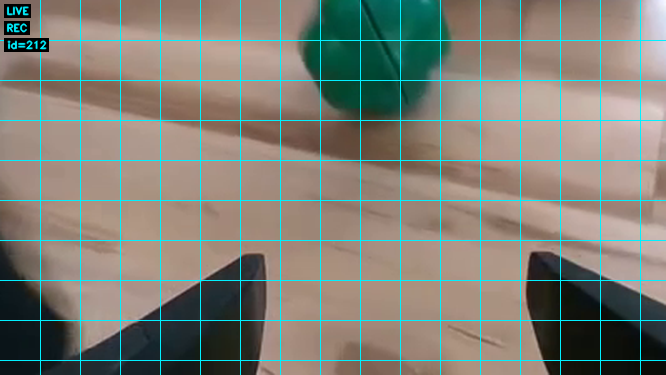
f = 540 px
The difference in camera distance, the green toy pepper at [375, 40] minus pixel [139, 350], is 3.8 in.
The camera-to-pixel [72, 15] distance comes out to 10.8 in.
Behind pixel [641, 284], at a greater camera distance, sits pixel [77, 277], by 1.9 in.
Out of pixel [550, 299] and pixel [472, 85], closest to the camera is pixel [550, 299].
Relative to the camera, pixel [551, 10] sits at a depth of 7.9 in.
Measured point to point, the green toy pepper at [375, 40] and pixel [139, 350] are 4.7 in apart.
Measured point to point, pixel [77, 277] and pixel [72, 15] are 5.8 in apart.
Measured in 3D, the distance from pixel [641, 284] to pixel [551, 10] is 4.2 in.
